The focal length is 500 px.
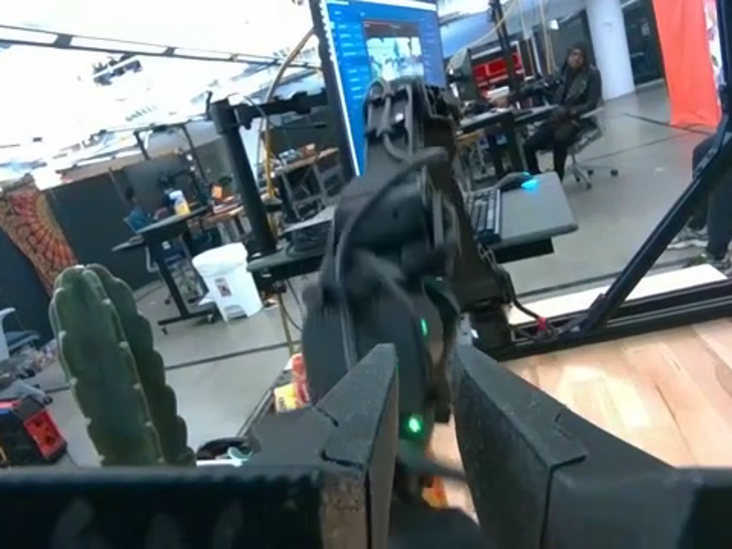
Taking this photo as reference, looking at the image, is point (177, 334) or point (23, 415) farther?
point (177, 334)

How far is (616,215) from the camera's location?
3638mm

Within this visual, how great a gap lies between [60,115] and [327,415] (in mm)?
6182

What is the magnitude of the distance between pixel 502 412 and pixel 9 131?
248.95 inches

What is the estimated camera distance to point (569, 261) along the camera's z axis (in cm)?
318.3

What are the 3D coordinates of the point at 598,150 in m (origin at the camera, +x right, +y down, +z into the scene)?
(2.427, -1.295, 5.076)

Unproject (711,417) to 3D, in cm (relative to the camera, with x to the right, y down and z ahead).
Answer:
(35.3, 14.6, 48.8)

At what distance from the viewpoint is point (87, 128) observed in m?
5.22

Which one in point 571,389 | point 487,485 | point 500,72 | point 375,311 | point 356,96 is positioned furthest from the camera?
point 500,72

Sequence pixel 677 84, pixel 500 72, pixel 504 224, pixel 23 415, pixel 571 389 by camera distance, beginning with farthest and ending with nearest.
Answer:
pixel 677 84, pixel 500 72, pixel 23 415, pixel 504 224, pixel 571 389

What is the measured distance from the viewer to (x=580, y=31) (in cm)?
481.1

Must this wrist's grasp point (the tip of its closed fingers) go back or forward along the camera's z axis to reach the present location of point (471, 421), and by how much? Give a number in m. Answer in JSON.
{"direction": "back", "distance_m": 0.024}

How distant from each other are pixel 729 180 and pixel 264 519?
753mm

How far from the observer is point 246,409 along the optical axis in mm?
2827

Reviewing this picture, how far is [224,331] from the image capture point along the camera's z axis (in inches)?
168.85

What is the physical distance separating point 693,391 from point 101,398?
1.904 ft

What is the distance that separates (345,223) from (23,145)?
607.9 centimetres

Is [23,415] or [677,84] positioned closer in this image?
[23,415]

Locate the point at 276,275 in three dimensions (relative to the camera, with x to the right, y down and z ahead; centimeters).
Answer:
(-22.5, 0.2, 125.8)

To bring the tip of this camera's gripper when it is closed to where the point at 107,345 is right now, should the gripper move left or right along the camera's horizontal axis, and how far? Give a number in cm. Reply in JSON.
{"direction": "left", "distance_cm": 19.5}

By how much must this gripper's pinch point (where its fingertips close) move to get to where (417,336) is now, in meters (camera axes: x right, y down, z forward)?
(0.011, 0.008, 0.118)

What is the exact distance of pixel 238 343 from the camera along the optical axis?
3890mm

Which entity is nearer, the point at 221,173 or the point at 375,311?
the point at 375,311

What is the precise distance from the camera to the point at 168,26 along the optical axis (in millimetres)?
4887

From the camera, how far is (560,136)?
13.167ft

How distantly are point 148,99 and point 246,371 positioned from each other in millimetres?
3473

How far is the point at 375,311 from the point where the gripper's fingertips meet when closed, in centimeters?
12.2
